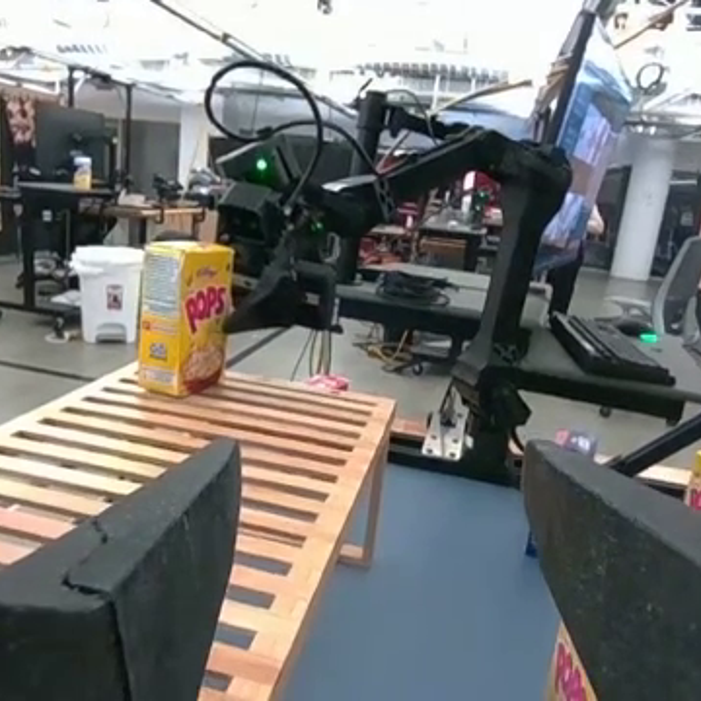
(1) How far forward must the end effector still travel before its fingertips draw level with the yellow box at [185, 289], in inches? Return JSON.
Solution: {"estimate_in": 15.4}
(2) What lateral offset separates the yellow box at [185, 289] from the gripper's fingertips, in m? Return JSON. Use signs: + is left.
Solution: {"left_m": 0.123}
